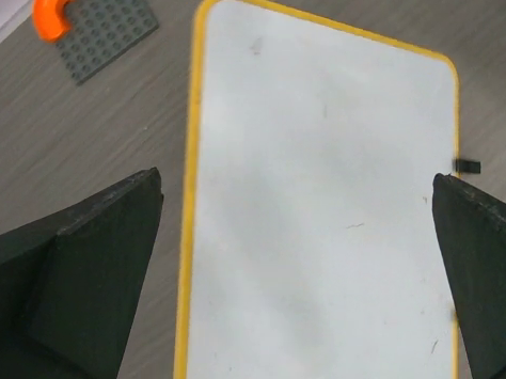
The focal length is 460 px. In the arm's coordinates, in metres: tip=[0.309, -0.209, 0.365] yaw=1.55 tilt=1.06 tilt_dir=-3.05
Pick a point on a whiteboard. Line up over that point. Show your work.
Whiteboard: pixel (320, 188)
Where the gripper would land: (351, 196)
Offset right in the image ≈ -0.020 m
Offset up in the image ≈ 0.007 m
Image right, in the arm's axes = (cos(yaw), sin(yaw)) = (cos(1.55), sin(1.55)) = (0.021, 1.000)
Image up, in the arm's axes = (-sin(yaw), cos(yaw)) = (-1.000, 0.021)
Move = offset right × image right + offset up × image up = -0.020 × (0.021, 1.000) + 0.007 × (-1.000, 0.021) = (-0.007, -0.020) m
Target = tip + move = (0.309, -0.209) + (-0.007, -0.020) = (0.302, -0.229) m
Distance to move = √((-0.007)² + (-0.020)²) = 0.021 m
Lined up to begin with (within 0.02 m)? 0.021 ≥ 0.02, so no
